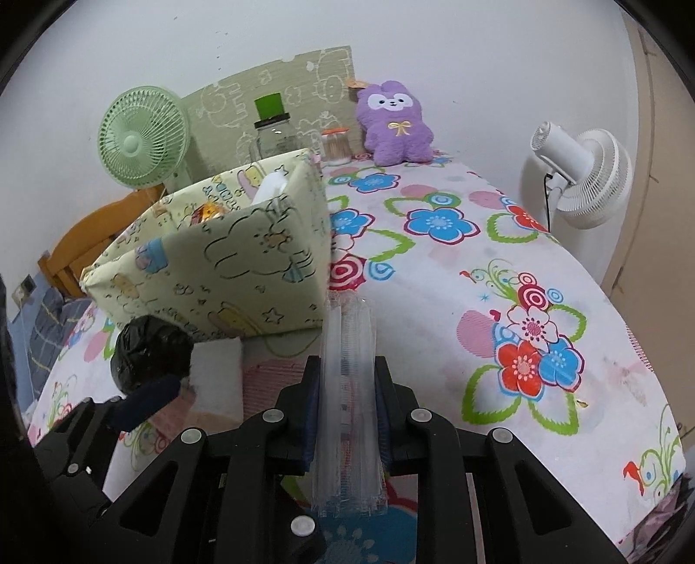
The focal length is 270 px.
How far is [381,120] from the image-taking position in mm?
425

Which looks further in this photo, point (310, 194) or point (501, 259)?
point (501, 259)

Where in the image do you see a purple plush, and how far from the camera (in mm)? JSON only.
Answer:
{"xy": [395, 125], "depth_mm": 420}

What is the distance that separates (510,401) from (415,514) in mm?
79

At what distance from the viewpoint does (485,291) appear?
0.184 metres

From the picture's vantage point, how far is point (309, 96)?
478mm

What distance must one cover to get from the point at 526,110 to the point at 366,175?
538 mm

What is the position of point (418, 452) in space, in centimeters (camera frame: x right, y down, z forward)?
(2.1, 4.5, 6.6)

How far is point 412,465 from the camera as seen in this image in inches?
2.53

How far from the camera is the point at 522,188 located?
0.619 metres

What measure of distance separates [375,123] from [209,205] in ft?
1.274

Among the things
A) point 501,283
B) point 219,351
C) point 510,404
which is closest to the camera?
point 510,404

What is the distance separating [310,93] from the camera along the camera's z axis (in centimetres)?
47.3

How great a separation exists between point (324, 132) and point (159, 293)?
1.473ft

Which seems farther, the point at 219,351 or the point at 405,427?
the point at 219,351

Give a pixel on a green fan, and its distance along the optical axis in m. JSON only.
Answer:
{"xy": [143, 139], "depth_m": 0.309}

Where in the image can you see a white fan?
(582, 174)

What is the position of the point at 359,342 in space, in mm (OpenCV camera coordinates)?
(6, 20, 116)

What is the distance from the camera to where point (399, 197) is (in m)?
0.334

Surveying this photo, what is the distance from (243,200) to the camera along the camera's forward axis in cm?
25.7

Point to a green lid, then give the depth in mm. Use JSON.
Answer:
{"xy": [270, 106], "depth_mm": 388}

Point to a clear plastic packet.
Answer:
(349, 369)
